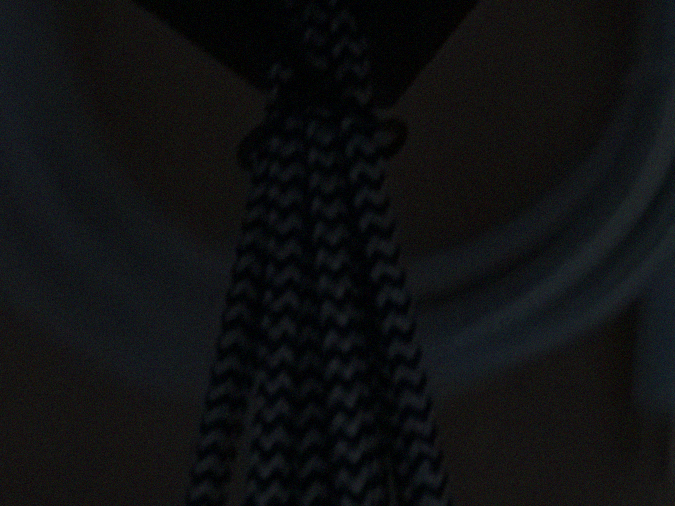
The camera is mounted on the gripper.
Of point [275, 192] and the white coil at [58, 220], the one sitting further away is the white coil at [58, 220].
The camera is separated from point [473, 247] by 0.13 metres.
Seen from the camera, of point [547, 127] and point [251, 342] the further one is point [547, 127].
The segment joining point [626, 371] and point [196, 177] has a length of 0.08 metres.
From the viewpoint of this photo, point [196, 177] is 0.13 metres away.
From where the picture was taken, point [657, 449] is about 0.12 metres away.
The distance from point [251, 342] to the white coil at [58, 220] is 0.07 metres.
